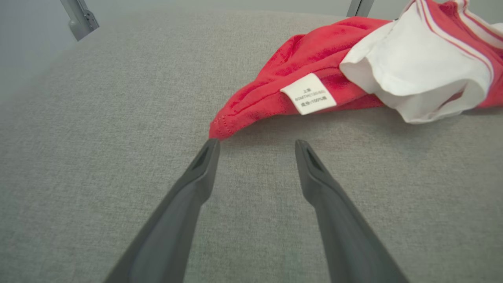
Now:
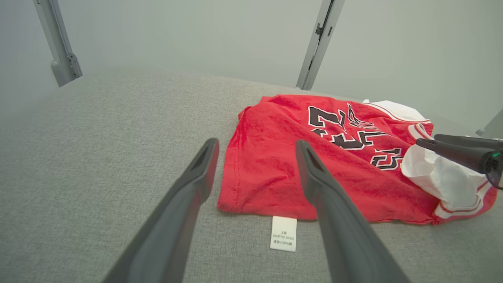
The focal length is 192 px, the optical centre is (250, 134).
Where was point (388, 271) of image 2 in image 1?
on the gripper
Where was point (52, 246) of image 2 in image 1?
[88, 251]
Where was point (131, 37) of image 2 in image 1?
out of view
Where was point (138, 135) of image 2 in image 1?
[174, 91]
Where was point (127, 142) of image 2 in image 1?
[162, 100]
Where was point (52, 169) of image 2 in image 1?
[73, 144]
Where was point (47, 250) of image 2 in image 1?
[82, 257]
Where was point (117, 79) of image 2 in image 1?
[136, 24]
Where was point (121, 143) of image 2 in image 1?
[155, 103]
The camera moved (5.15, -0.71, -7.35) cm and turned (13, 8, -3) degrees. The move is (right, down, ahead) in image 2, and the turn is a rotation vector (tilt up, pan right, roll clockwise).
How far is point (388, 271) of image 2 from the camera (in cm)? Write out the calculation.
Match in image 1: it moves with the camera, so can't triangulate
Estimated depth ≈ 4.9 cm
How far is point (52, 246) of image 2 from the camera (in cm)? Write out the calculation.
Match in image 1: (88, 251)
Lens distortion: too large to triangulate
Estimated depth ≈ 15.3 cm
